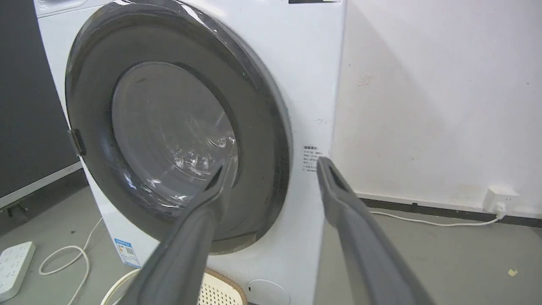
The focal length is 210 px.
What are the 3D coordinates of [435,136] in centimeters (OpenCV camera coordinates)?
(62.2, -6.0, 77.4)

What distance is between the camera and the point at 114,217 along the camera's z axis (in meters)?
0.57

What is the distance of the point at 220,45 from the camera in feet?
0.92

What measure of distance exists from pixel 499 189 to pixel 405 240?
0.43 metres

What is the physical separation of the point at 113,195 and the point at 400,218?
3.345ft

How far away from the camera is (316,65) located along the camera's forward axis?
0.960 ft

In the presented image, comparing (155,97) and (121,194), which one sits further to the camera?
(121,194)

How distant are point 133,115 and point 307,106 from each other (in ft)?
1.24

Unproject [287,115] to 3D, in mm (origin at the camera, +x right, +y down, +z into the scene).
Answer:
(25, -57, 322)

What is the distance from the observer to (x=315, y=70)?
0.29 meters

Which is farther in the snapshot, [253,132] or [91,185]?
[91,185]

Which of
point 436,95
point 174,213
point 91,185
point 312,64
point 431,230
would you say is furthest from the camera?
point 431,230

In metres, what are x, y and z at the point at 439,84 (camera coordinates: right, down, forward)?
(0.589, -0.236, 0.710)

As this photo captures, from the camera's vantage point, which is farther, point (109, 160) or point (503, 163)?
point (503, 163)

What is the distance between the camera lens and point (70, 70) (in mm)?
383

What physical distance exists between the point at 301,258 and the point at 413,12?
2.669 ft

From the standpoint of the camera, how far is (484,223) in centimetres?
81.7

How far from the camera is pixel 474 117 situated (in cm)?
71.8

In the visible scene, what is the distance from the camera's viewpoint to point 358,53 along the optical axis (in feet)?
2.43

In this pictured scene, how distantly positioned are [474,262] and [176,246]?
100.4 centimetres

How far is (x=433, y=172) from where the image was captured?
2.706 ft

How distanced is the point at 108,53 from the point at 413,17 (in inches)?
33.60

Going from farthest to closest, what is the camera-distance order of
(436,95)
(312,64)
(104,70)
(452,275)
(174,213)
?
(436,95) → (452,275) → (174,213) → (104,70) → (312,64)
